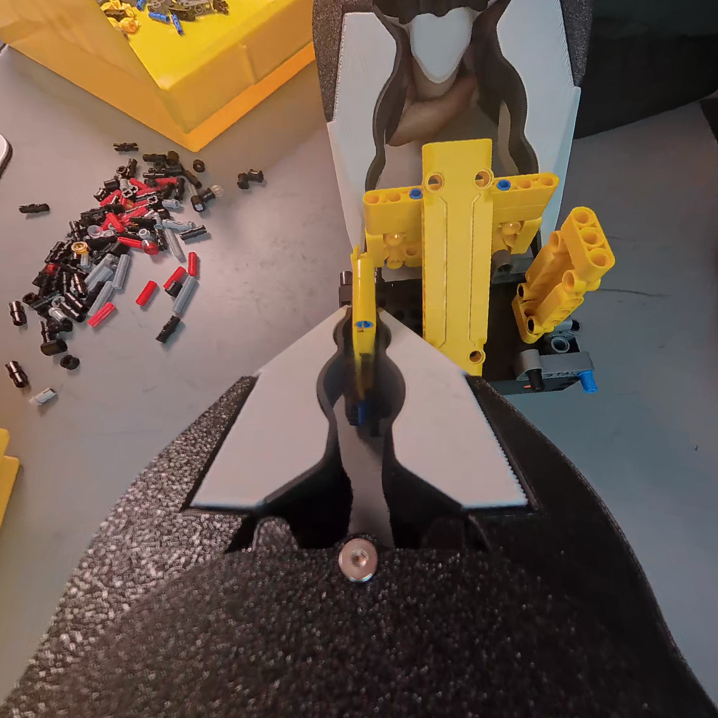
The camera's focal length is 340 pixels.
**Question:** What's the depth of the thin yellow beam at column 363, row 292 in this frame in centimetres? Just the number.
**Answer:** 11.3

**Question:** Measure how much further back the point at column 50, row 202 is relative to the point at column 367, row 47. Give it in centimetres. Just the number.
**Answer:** 10.1

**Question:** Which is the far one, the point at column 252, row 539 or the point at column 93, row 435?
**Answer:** point at column 93, row 435

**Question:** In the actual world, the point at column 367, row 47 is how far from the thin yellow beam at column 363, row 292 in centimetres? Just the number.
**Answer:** 10.8

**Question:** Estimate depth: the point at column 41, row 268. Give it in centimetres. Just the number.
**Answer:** 21.5

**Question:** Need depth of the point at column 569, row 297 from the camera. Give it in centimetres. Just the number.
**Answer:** 10.8

